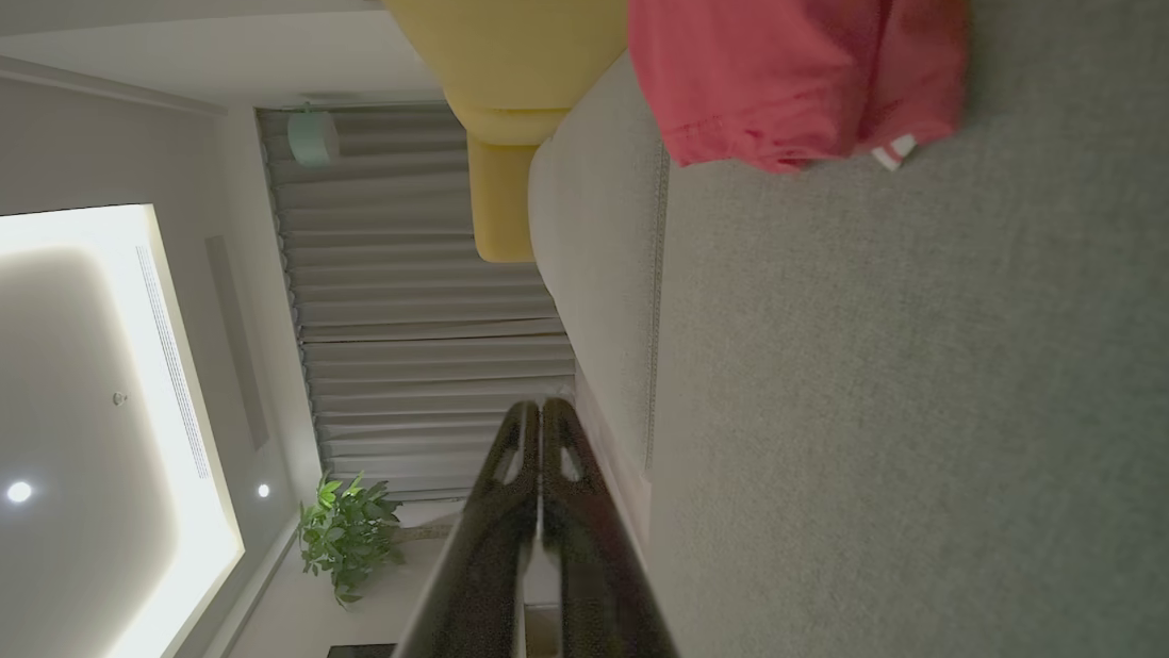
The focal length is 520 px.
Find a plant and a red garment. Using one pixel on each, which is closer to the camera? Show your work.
Plant: pixel (347, 526), depth ≈ 331.1 cm
Red garment: pixel (796, 44), depth ≈ 13.7 cm
Comparison: 13.7 < 331.1
Closer: red garment
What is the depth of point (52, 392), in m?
2.11
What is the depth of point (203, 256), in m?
3.18
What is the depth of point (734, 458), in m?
0.25
